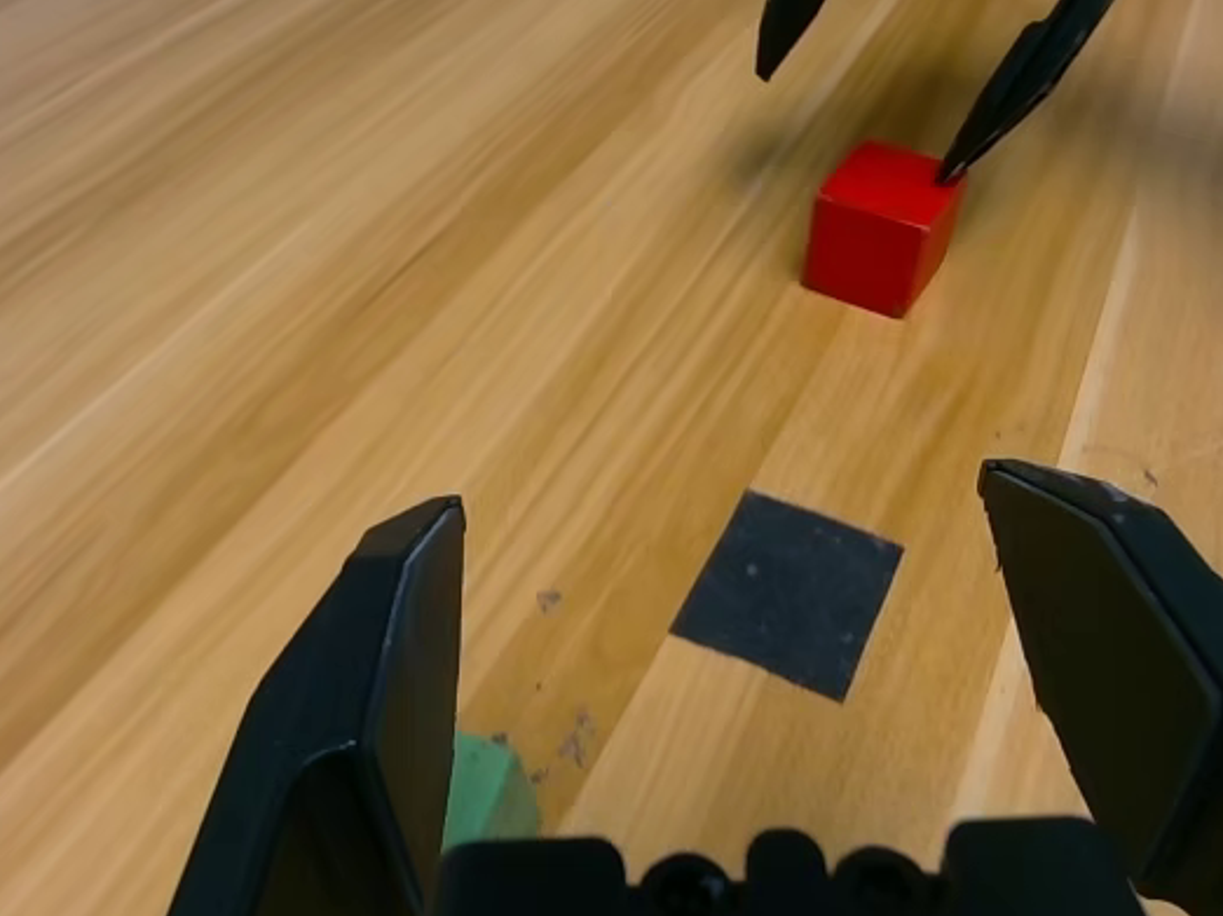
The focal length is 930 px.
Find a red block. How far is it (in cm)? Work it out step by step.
Pixel: (884, 221)
Endpoints: (856, 303), (906, 152)
Size in pixels = √((906 − 856)² + (303 − 152)²) = 159 px
Physical size ≈ 5.5 cm
Depth = focal length × physical size / size in pixels = 930 × 5.5 / 159 = 32.2 cm
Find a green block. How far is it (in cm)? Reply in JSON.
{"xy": [495, 807], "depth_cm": 19.3}
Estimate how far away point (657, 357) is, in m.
0.33
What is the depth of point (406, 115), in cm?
43.7
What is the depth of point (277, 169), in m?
0.41
